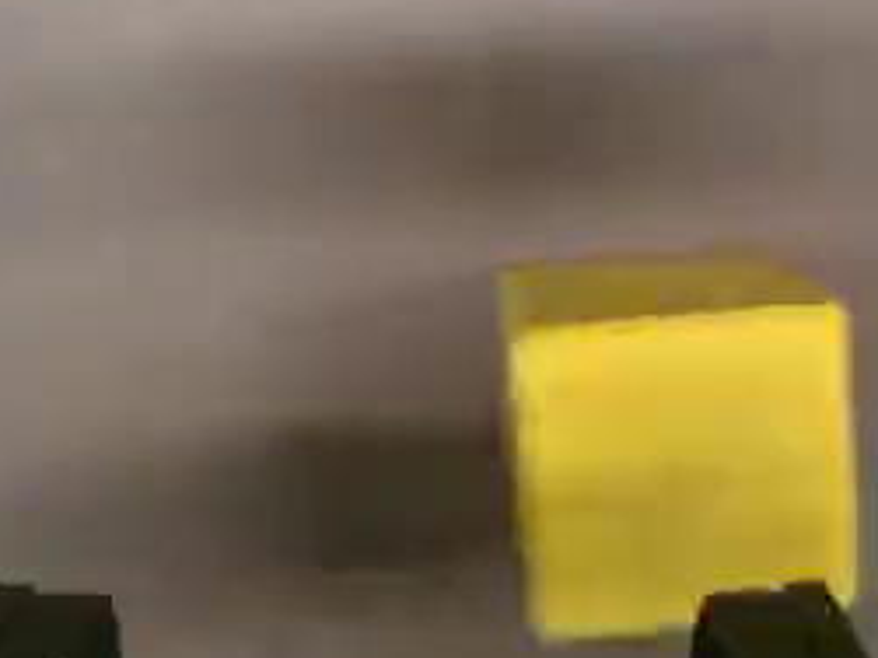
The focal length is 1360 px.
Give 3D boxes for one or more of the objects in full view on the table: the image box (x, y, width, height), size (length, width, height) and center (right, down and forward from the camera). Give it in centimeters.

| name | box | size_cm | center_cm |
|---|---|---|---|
| yellow cube | [500, 259, 361, 381] | [5.0, 5.0, 5.1] | [3.6, 1.4, 22.6] |

